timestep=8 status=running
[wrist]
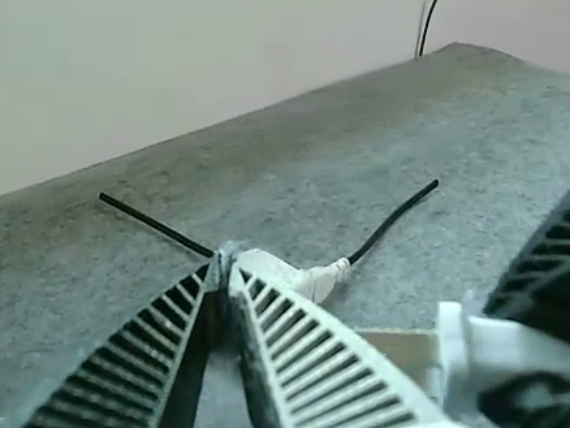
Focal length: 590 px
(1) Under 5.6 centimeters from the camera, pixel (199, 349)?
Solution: No
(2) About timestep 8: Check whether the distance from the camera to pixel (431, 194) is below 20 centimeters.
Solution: No
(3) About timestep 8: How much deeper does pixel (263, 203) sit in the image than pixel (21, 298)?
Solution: 8.5 centimeters
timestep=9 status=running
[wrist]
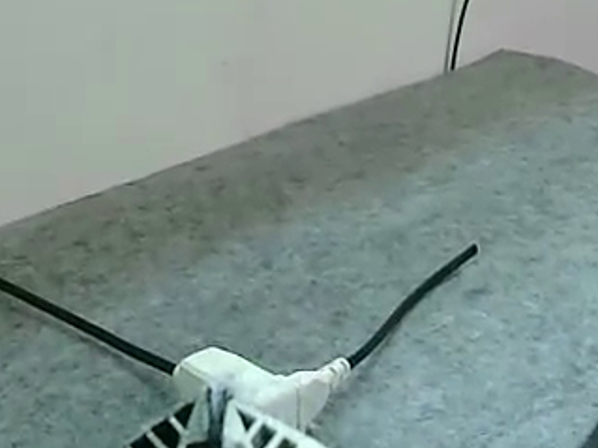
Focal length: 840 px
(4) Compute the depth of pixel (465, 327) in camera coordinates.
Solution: 37.7 centimeters
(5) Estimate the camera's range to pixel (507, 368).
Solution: 34.9 centimeters
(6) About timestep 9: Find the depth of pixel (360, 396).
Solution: 33.4 centimeters
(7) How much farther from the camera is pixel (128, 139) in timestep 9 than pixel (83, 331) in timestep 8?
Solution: 20.2 centimeters
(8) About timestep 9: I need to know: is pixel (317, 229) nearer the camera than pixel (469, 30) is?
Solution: Yes
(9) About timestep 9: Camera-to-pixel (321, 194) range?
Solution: 51.1 centimeters
